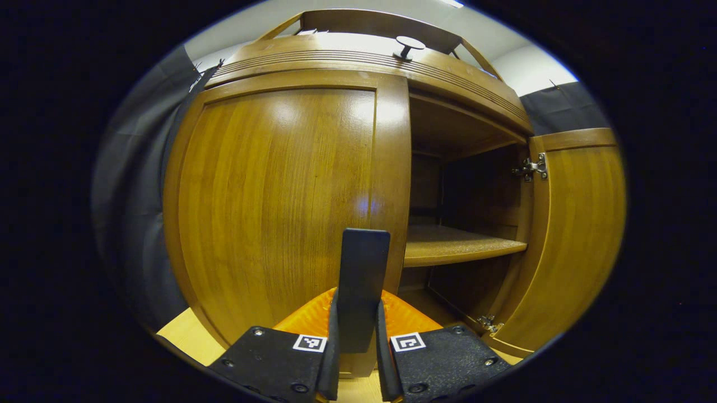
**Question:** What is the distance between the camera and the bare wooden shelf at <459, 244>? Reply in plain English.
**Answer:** From the viewpoint of this photo, the bare wooden shelf at <459, 244> is 24.4 cm away.

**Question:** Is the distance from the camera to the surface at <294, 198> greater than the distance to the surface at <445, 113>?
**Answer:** No

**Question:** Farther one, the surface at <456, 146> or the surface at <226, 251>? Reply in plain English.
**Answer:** Between the surface at <456, 146> and the surface at <226, 251>, the object deeper in the scene is the surface at <456, 146>.

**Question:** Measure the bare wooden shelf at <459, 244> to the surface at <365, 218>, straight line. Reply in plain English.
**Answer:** The distance from the bare wooden shelf at <459, 244> to the surface at <365, 218> is 19.2 cm.

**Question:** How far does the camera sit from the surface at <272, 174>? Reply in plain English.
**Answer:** Measured from the camera, the surface at <272, 174> is 13.9 cm away.

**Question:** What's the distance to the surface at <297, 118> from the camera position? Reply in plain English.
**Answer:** The z-distance from the camera to the surface at <297, 118> is 13.7 cm.

